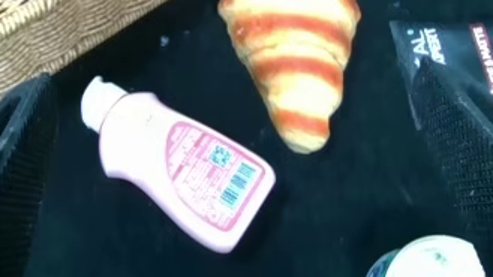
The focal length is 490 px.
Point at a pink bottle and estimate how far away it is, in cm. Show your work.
Position in the image: (207, 180)
Opposite edges: (81, 107), (254, 215)
Span in pixels = √((254 - 81)² + (215 - 107)²) = 204 px
Real span ≈ 10.9 cm
Distance = focal length · real span / span in pixels = 490 · 10.9 / 204 = 26.2 cm
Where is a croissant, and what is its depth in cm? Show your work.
Position in the image: (289, 12)
Opposite edges: (244, 65), (357, 6)
Span in pixels = √((357 - 244)² + (65 - 6)²) = 127 px
Real span ≈ 7.7 cm
Distance = focal length · real span / span in pixels = 490 · 7.7 / 127 = 29.7 cm
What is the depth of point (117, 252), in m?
0.259
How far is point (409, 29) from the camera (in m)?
0.320
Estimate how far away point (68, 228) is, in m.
0.262
